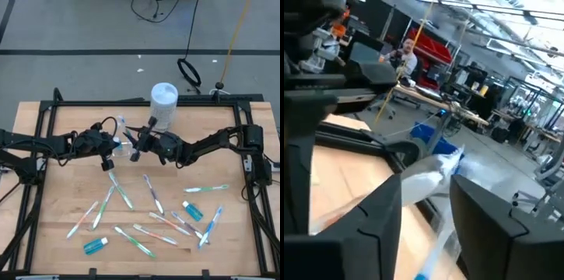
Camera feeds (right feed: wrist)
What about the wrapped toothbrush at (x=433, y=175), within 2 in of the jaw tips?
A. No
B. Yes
B
